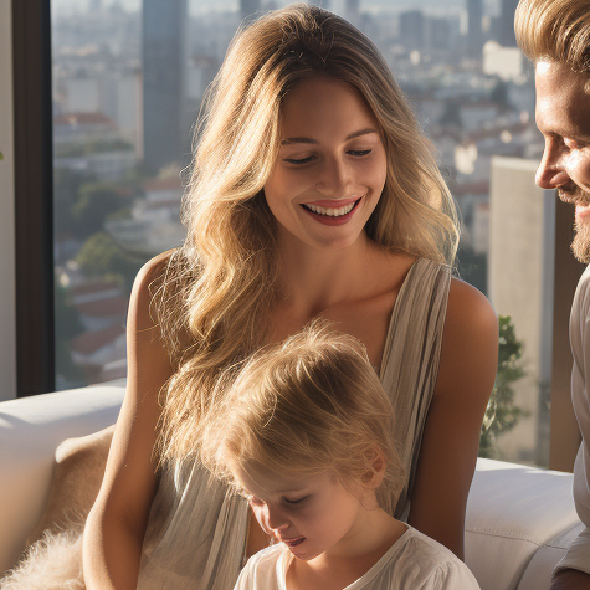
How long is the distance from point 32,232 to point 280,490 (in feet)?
7.20

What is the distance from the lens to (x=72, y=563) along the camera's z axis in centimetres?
205

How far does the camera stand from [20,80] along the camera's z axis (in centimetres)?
350

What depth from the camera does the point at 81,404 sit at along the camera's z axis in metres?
2.55

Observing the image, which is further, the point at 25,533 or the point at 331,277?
the point at 25,533

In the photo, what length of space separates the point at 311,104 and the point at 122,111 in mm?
1732

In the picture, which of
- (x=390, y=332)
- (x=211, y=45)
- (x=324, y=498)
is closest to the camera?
(x=324, y=498)

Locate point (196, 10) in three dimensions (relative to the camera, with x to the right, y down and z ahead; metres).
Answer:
(-0.25, -0.72, 3.26)

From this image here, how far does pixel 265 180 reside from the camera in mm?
1809

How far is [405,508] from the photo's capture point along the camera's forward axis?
5.94 ft

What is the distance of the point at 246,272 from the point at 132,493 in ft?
1.26

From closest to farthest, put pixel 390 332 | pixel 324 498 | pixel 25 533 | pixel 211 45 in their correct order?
pixel 324 498
pixel 390 332
pixel 25 533
pixel 211 45

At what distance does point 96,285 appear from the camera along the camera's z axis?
11.5 ft

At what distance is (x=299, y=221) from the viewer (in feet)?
5.92

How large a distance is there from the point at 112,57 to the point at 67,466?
4.74 ft

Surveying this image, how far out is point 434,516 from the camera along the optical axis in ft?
5.80

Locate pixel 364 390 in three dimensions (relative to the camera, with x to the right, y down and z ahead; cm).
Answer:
(8, 11, 152)

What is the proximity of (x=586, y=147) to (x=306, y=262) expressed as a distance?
0.58 metres

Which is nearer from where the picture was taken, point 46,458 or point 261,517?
point 261,517

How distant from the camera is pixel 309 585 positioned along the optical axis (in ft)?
5.16

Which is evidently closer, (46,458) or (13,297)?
(46,458)

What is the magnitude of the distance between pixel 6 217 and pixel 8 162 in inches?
6.0

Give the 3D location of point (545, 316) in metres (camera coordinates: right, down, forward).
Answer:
(0.53, 0.04, 2.69)
